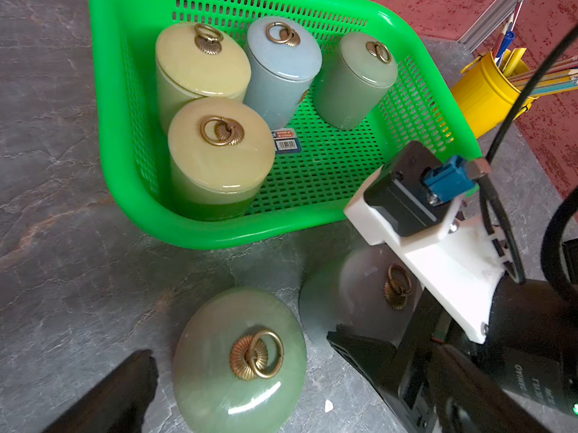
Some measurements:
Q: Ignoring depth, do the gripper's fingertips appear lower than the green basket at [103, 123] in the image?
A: yes
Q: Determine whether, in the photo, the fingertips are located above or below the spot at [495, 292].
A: below
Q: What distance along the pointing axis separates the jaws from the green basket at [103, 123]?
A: 12.1cm
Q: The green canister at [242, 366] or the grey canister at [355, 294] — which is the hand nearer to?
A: the green canister
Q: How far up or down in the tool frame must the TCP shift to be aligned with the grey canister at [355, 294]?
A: down 6.6cm
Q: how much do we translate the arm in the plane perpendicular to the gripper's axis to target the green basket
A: left 12.0cm / up 4.6cm
